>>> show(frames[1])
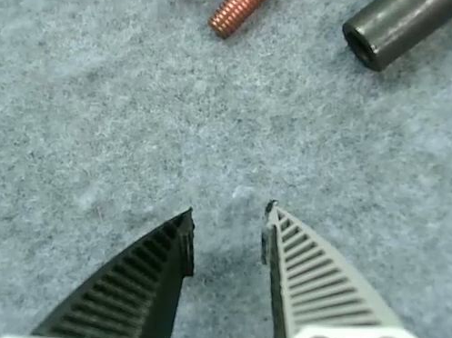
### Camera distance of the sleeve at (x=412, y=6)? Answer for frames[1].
About 0.115 m.

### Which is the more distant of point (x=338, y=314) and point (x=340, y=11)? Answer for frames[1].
Point (x=340, y=11).

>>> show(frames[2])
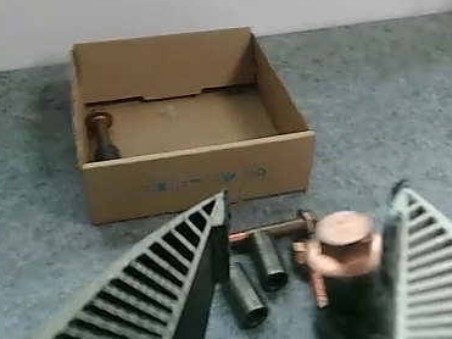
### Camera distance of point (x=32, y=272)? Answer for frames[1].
About 0.154 m.

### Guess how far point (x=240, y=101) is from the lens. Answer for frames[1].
About 0.139 m.

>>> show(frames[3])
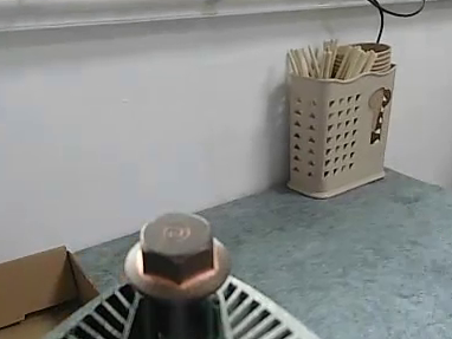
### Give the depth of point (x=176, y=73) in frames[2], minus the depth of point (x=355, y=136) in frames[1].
0.337 m.

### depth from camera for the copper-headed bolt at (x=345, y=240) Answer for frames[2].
About 0.142 m.

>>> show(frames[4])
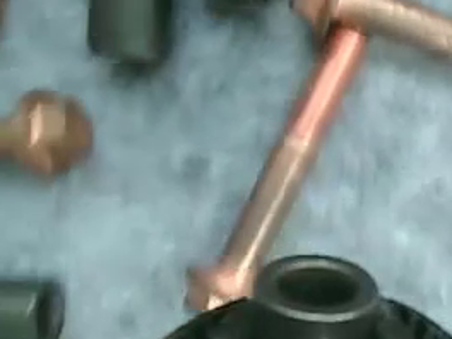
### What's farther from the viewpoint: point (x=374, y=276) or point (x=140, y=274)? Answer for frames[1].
Point (x=374, y=276).

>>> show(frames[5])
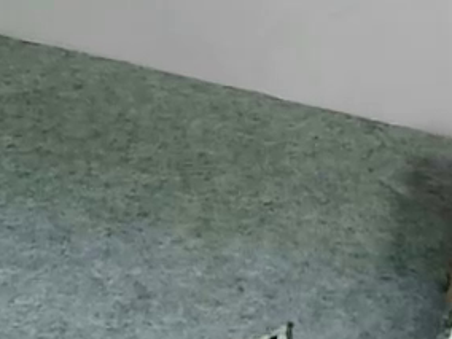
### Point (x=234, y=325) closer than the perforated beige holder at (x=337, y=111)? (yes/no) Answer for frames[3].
Yes.

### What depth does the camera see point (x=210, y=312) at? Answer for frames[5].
About 0.342 m.

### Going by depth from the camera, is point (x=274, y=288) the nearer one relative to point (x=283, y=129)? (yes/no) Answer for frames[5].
Yes.

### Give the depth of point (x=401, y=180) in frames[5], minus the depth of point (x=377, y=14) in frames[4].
0.283 m.

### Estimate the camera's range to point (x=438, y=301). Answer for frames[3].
About 0.501 m.

